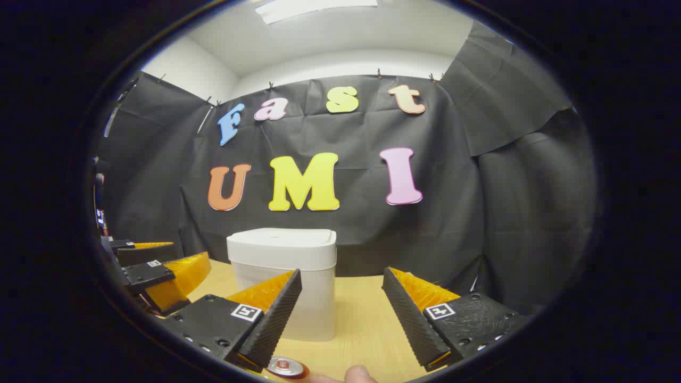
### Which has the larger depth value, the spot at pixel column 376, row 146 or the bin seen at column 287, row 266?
spot at pixel column 376, row 146

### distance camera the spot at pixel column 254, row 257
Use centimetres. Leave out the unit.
23.9

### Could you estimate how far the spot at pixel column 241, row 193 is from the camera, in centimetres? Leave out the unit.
81.5

